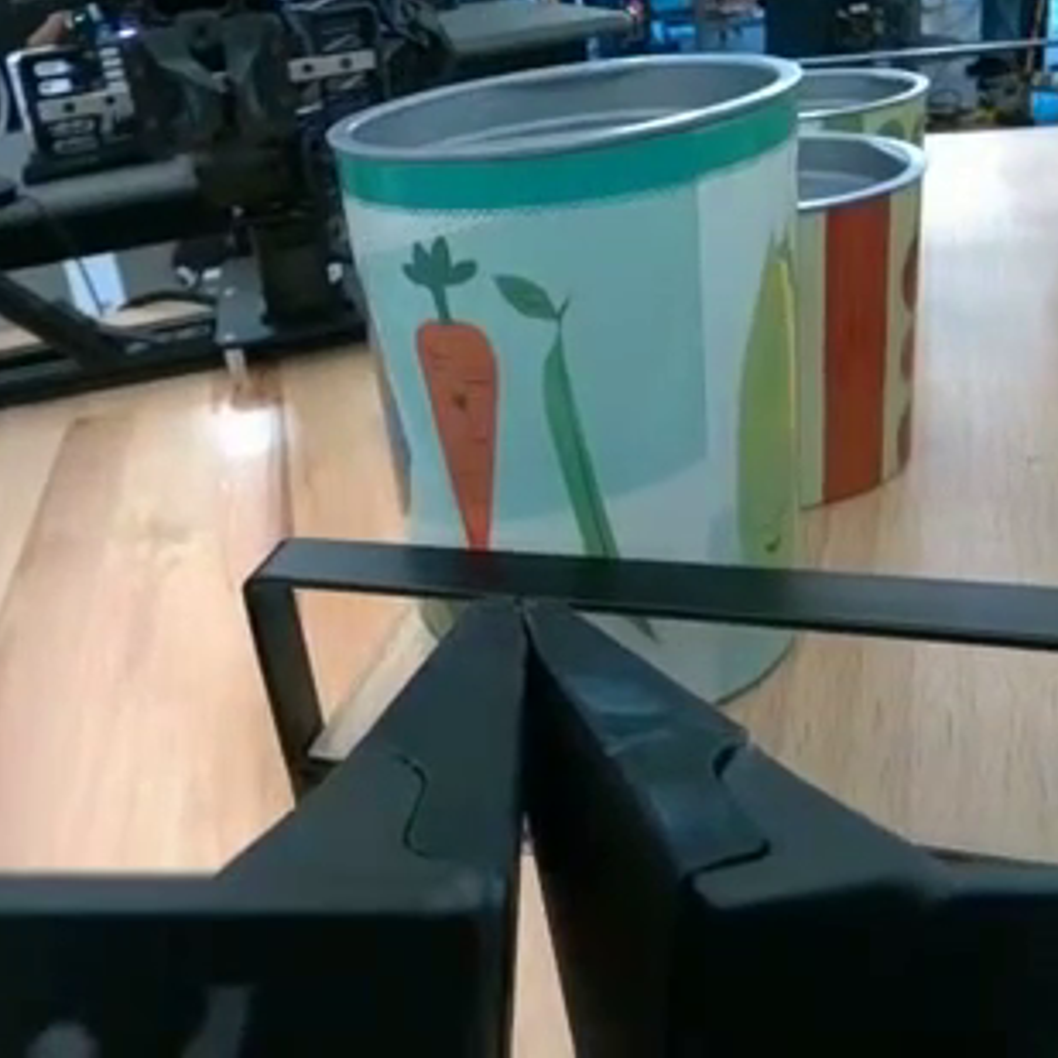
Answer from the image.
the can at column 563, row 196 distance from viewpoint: 13 centimeters
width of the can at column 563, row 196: 6 centimeters
